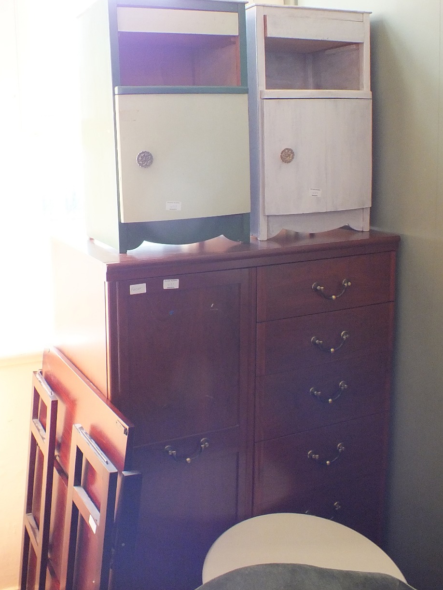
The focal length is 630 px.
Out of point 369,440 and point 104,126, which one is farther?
point 369,440

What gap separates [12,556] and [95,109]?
1.34 meters

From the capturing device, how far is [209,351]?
1.49 metres

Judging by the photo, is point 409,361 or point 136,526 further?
point 409,361

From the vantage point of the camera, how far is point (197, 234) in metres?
1.52

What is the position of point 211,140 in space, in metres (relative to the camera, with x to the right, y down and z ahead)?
(-0.02, -0.36, 1.46)

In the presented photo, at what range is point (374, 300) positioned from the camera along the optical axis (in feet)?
5.61

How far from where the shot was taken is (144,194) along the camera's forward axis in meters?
1.42

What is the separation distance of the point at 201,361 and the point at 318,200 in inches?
21.4

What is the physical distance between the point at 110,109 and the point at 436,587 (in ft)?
4.97

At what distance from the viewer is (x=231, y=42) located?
1.53m

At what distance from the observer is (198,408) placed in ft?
4.93

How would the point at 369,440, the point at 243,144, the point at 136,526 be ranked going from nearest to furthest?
the point at 136,526 → the point at 243,144 → the point at 369,440

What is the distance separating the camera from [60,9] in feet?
5.85

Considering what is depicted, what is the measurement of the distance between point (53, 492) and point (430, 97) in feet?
4.62

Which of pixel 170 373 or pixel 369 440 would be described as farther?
pixel 369 440

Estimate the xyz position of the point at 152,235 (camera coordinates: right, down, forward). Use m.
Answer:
(-0.16, -0.14, 1.47)

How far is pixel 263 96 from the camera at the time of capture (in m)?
1.59

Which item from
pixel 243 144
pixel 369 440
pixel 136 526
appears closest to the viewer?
pixel 136 526

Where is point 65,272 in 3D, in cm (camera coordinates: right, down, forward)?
(-41, -6, 166)

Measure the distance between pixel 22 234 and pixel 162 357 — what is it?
0.67 m

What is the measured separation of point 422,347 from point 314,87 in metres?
0.84

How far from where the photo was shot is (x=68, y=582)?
1406 millimetres
